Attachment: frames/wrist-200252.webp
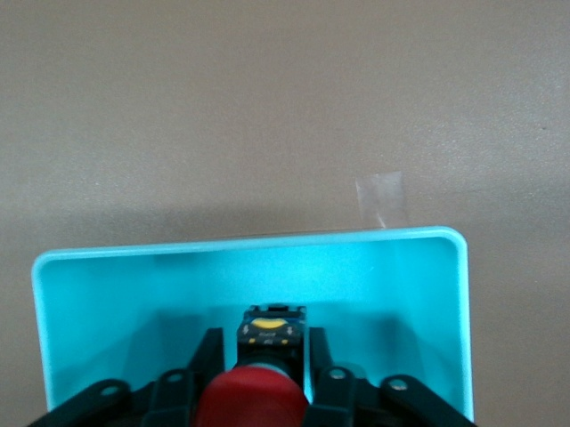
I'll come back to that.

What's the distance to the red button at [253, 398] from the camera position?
105 mm
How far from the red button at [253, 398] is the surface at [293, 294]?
82 mm
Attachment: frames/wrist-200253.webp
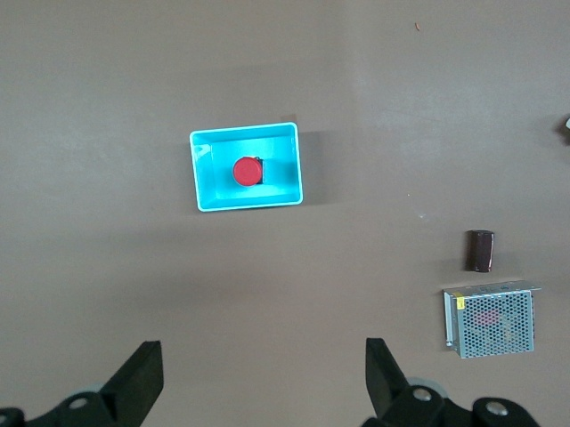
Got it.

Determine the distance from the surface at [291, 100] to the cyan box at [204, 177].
173 mm
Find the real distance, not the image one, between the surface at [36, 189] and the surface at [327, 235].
472 mm
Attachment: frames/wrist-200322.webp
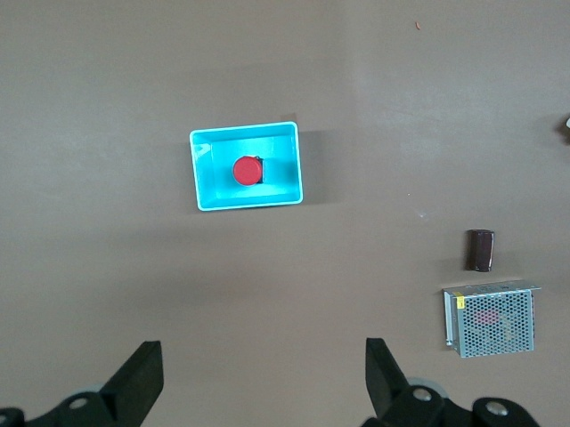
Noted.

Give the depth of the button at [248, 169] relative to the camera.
453 mm
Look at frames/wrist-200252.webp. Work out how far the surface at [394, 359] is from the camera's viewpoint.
181 mm
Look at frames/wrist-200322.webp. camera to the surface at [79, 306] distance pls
576 mm
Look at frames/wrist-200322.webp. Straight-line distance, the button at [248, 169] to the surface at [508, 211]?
400 mm
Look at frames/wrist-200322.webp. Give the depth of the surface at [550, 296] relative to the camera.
541 mm
